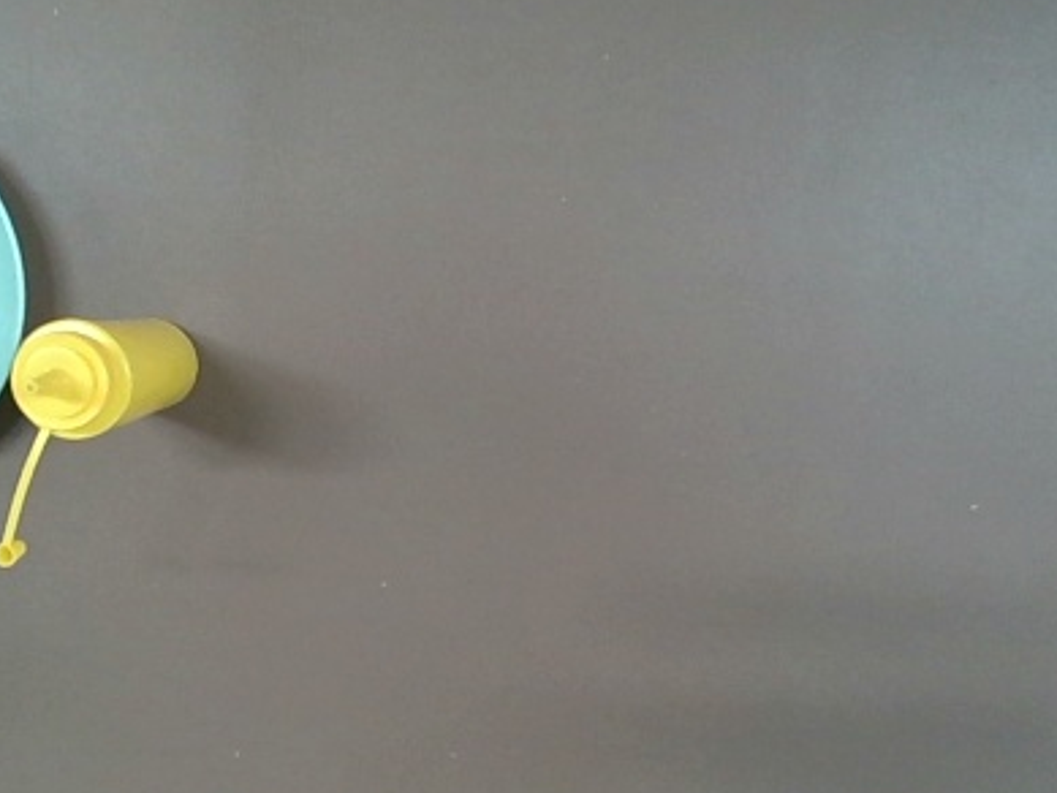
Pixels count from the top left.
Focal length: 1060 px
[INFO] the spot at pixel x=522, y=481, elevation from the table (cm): 0.0
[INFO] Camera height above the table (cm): 55.7
